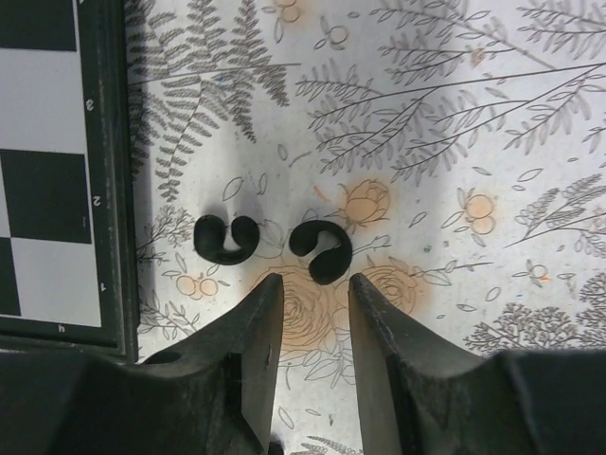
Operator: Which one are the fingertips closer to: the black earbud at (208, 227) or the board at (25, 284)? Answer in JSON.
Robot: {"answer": "black earbud"}
